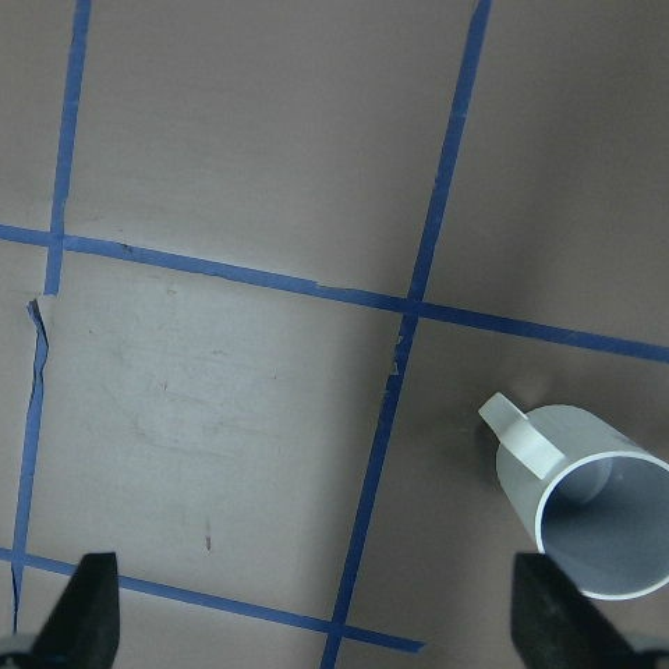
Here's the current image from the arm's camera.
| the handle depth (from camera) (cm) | 34.7 |
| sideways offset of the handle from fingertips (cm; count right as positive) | 13.0 |
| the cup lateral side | right |
